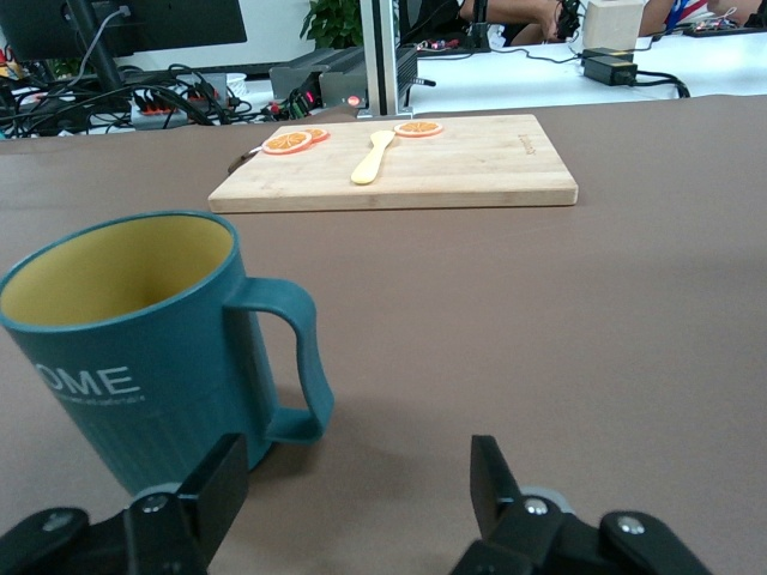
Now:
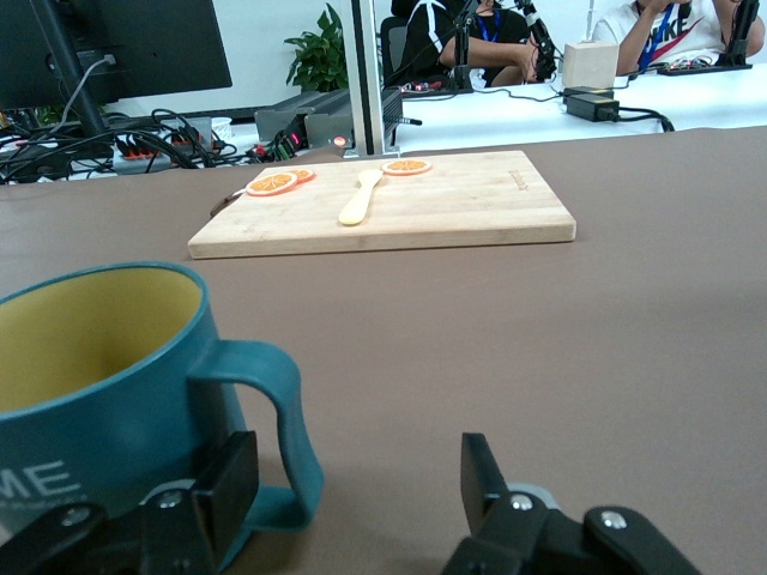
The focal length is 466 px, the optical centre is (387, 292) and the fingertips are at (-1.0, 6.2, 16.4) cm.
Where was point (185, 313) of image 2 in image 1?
[218, 255]
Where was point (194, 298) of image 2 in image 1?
[226, 243]
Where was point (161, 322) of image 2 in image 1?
[196, 263]
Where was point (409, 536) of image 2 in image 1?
[407, 452]
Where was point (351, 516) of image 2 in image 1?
[357, 435]
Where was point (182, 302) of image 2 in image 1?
[215, 246]
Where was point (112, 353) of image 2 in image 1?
[153, 287]
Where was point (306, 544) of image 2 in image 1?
[317, 455]
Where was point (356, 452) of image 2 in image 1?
[363, 385]
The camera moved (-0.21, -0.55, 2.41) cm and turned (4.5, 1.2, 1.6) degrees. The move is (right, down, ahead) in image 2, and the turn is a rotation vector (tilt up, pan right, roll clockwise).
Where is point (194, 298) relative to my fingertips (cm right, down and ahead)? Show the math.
Same point in image 1: (226, 243)
Lens distortion: small
Corrected for the turn = (226, 243) rotated by (-4.5, -1.2, -1.6) degrees = (215, 284)
Disparity in x = 215 - 194 = 21 px
Pixels from centre = 215 - 387 = -172 px
Depth = (focal length * move right - pixels from centre * move ahead) / disparity = (466 * (-0.21) - (-172) * 2.41) / 21 = (-97.86 - (-414.52)) / 21 = 316.66 / 21 = 15.1 cm
Right of the camera = (x - centre x) * depth / focal length = (194 - 387) * 15.1 / 466 = -6.3 cm
Down from the camera = (y - centre y) * depth / focal length = (298 - 292) * 15.1 / 466 = 0.2 cm
Offset = (right, down, depth) - fingertips = (-6.3, 0.2, 15.1) - (-1.0, 6.2, 16.4) = (-5.3, -6.0, -1.3) cm
Between the fingers? no
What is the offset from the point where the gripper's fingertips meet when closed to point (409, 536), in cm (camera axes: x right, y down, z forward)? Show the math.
Same point in image 1: (407, 452)
Lens distortion: small
Corrected for the turn = (407, 452) rotated by (-4.5, -1.2, -1.6) degrees = (403, 493)
Disparity in y = 493 - 536 = -43 px
Pixels from centre = 493 - 292 = 201 px
Depth = (focal length * move down - pixels from centre * move ahead) / disparity = (466 * (-0.55) - 201 * 2.41) / (-43) = (-256.3 - 484.41) / (-43) = -740.71 / (-43) = 17.2 cm
Right of the camera = (x - centre x) * depth / focal length = (409 - 387) * 17.2 / 466 = 0.8 cm
Down from the camera = (y - centre y) * depth / focal length = (536 - 292) * 17.2 / 466 = 9.0 cm
Offset = (right, down, depth) - fingertips = (0.8, 9.0, 17.2) - (-1.0, 6.2, 16.4) = (1.8, 2.8, 0.8) cm
Between the fingers? no
